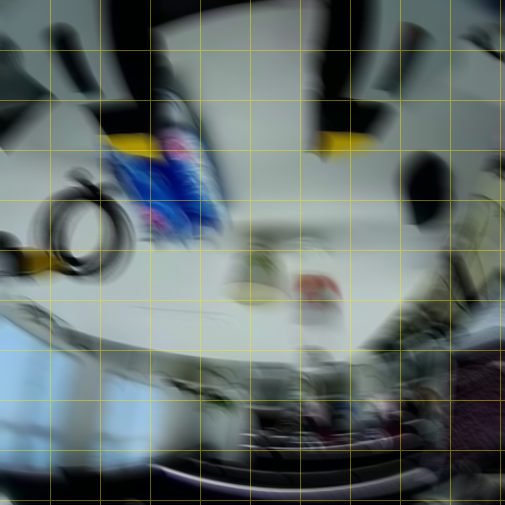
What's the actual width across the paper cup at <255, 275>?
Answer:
Roughly 0.061 metres
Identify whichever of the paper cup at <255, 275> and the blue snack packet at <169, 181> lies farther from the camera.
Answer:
The paper cup
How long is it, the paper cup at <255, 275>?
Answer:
Roughly 0.095 metres
